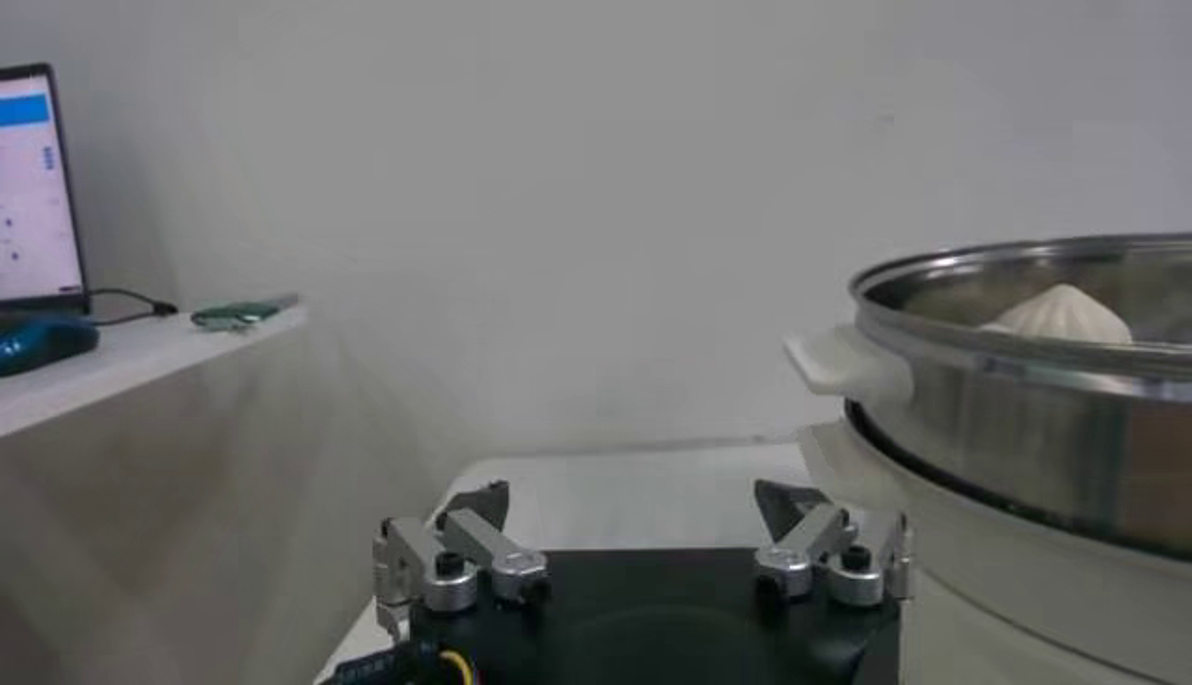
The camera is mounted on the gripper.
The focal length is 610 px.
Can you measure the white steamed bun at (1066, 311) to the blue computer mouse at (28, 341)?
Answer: ~678 millimeters
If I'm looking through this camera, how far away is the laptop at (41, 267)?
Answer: ~648 millimeters
